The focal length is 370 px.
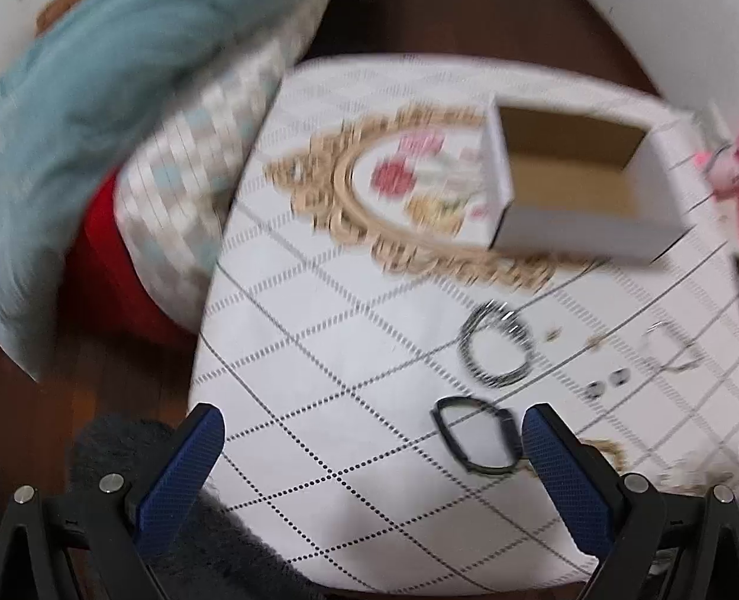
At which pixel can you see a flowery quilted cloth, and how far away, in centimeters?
(367, 347), 28.0 centimeters

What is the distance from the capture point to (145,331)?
0.45 metres

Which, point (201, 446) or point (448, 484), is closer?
point (201, 446)

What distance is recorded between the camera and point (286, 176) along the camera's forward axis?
0.34m

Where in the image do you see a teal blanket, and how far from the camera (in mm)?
(130,75), 269 mm

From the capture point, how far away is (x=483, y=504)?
0.23m

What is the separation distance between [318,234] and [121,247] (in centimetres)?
22.3

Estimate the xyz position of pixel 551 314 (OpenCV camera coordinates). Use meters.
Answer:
(0.148, 0.012, 0.271)

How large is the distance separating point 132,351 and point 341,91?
2.707 ft

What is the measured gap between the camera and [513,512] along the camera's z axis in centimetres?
22.3

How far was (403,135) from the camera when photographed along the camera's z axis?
34.7 cm

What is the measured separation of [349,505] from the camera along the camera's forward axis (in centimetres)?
24.0

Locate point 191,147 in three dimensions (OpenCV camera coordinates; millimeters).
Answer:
(-199, -171, 345)

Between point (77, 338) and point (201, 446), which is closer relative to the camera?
point (201, 446)

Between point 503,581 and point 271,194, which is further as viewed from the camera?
point 271,194

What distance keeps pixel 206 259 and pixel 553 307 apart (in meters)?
0.33

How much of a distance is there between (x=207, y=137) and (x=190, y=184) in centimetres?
6.5

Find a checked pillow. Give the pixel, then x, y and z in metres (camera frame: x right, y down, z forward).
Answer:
(207, 175), at (-0.178, -0.136, 0.353)

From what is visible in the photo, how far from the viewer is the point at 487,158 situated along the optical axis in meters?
0.29

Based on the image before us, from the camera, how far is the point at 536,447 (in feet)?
0.32
